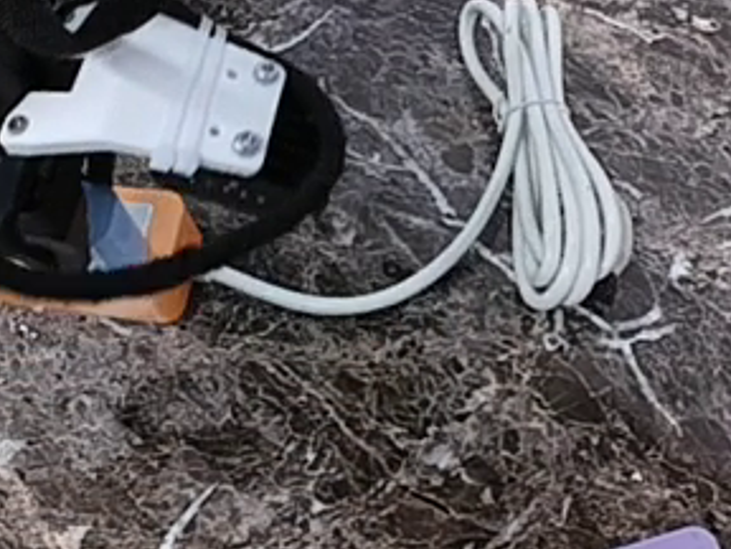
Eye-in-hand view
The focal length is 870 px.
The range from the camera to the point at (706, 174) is 0.396 meters.
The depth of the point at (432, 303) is 0.370 meters.
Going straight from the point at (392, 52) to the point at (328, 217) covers 0.108 meters.
